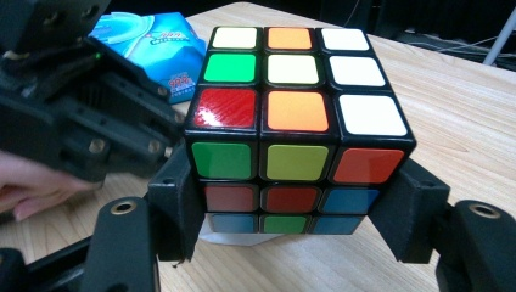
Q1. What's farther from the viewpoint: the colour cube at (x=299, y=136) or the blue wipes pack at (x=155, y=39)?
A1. The blue wipes pack

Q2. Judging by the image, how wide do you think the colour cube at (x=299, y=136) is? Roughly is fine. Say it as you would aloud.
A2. Six centimetres

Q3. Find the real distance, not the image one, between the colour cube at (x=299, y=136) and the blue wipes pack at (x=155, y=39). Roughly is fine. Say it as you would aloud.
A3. Twenty-six centimetres

